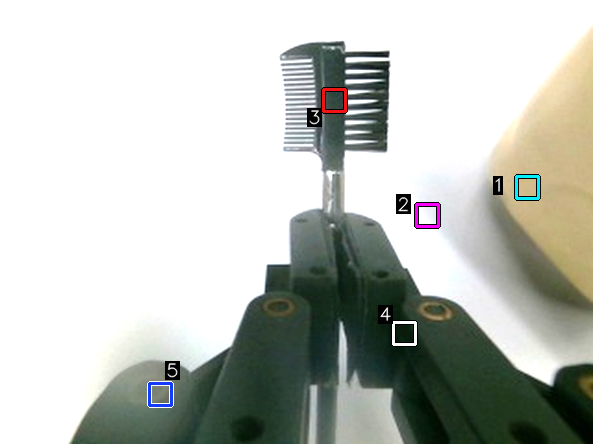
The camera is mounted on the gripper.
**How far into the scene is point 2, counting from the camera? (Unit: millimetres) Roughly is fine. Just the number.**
171

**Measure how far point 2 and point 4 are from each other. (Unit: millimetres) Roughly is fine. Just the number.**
115

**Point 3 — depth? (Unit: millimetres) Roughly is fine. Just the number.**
84

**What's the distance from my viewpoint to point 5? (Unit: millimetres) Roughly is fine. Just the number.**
52

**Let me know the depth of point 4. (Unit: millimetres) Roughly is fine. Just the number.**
65

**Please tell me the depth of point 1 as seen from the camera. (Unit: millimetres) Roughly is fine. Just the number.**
140

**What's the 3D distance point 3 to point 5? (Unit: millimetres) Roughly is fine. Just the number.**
63

